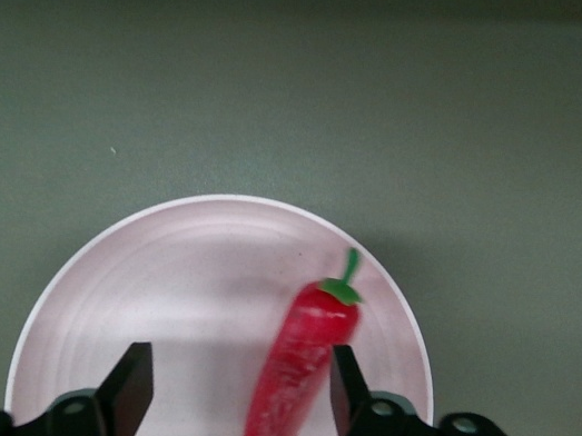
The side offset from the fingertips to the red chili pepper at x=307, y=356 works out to 1.1 inches to the right.
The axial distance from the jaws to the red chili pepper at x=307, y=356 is 1.6 inches.
